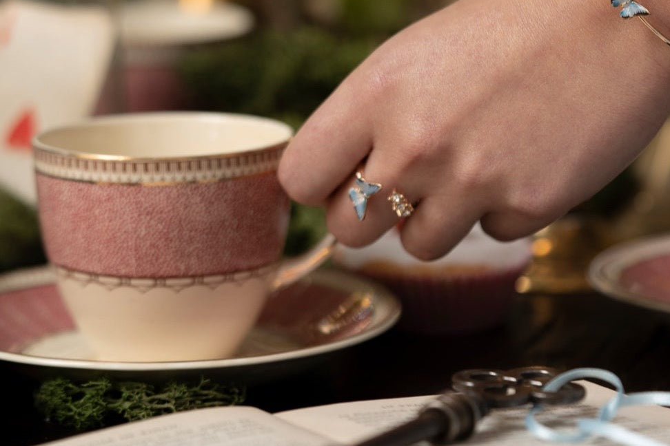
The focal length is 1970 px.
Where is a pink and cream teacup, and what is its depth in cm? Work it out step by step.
Pixel: (164, 228)
Edge pixels: (154, 112), (174, 358)
Apparent size = sqrt((174 - 154)^2 + (358 - 112)^2) = 247 px
Real size: about 8.2 cm
Distance from the camera = focal length * real size / apparent size = 1970 * 8.2 / 247 = 65.4 cm
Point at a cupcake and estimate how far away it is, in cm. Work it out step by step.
Pixel: (445, 280)
Edge pixels: (338, 265), (513, 286)
Apparent size = sqrt((513 - 338)^2 + (286 - 265)^2) = 176 px
Real size: about 6.4 cm
Distance from the camera = focal length * real size / apparent size = 1970 * 6.4 / 176 = 71.6 cm
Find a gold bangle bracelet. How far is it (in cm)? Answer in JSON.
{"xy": [643, 11], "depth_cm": 61.7}
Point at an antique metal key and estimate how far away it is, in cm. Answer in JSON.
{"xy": [431, 427], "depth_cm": 55.1}
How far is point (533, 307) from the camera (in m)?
0.76
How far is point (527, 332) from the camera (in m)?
0.72
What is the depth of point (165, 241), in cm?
64.2
